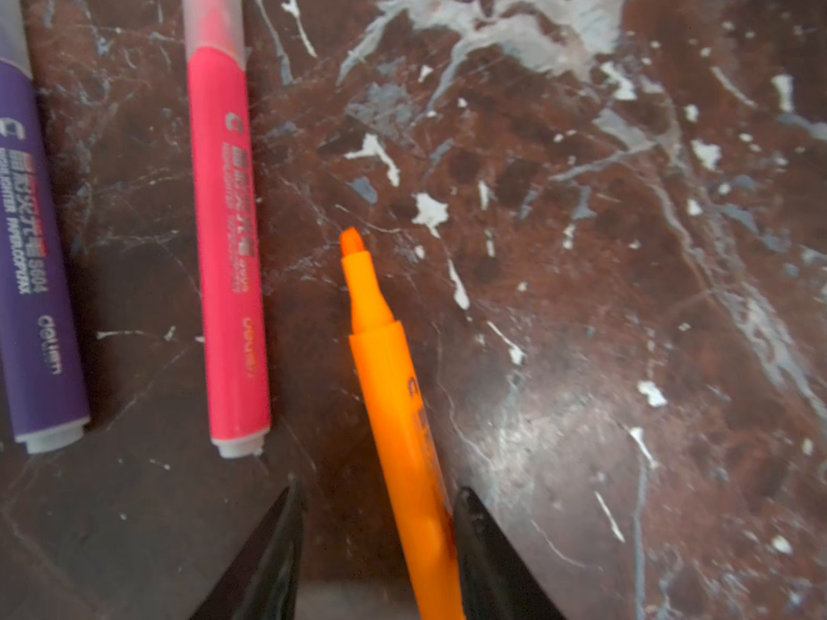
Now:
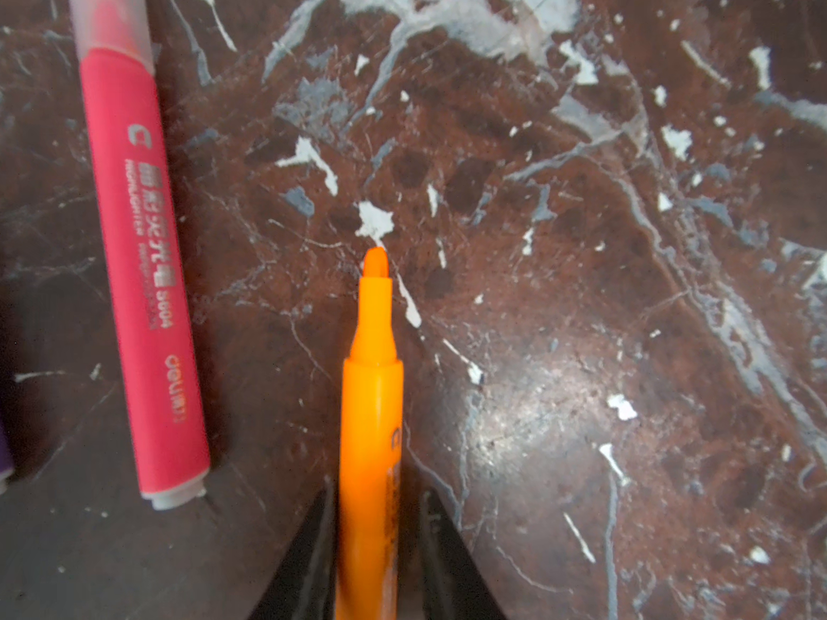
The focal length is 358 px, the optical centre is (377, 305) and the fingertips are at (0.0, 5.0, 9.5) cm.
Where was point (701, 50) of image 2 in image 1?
[729, 75]
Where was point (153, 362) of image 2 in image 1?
[233, 322]
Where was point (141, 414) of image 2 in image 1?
[219, 367]
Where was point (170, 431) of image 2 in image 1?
[243, 385]
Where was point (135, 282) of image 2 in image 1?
[222, 248]
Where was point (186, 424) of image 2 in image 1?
[256, 380]
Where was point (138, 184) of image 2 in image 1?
[231, 164]
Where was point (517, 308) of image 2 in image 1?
[557, 296]
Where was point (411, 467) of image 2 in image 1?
[453, 439]
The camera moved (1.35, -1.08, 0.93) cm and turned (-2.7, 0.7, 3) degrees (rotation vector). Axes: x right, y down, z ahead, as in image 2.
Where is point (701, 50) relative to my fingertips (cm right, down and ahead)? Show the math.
In image 1: (729, 75)
Lens distortion: small
With the camera's turn undone = (729, 75) rotated by (2.7, -0.7, -3) degrees = (719, 35)
Shift in x = 719 - 701 = 18 px
Pixels from centre = 719 - 377 = 342 px
Depth = (focal length * move right - pixels from centre * move ahead) / shift = (358 * 1.35 - 342 * 0.93) / 18 = (483.3 - 318.06) / 18 = 165.24 / 18 = 9.2 cm
Right of the camera: about 8.3 cm
Down from the camera: about -6.2 cm
From the fingertips = (right, down, depth) - fingertips = (8.3, -6.2, 9.2) - (0.0, 5.0, 9.5) = (8.3, -11.2, -0.3) cm
Would closing now pinch that exact spot? no
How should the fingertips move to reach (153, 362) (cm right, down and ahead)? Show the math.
In image 1: (233, 322)
Lens distortion: small
With the camera's turn undone = (233, 322) rotated by (2.7, -0.7, -3) degrees = (229, 313)
Shift in x = 229 - 153 = 76 px
Pixels from centre = 229 - 377 = -148 px
Depth = (focal length * move right - pixels from centre * move ahead) / shift = (358 * 1.35 - (-148) * 0.93) / 76 = (483.3 - (-137.64)) / 76 = 620.94 / 76 = 8.2 cm
Right of the camera = (x - centre x) * depth / focal length = (153 - 377) * 8.2 / 358 = -5.1 cm
Down from the camera = (y - centre y) * depth / focal length = (362 - 305) * 8.2 / 358 = 1.3 cm
From the fingertips = (right, down, depth) - fingertips = (-5.1, 1.3, 8.2) - (0.0, 5.0, 9.5) = (-5.1, -3.7, -1.3) cm
Would closing now pinch that exact spot? no
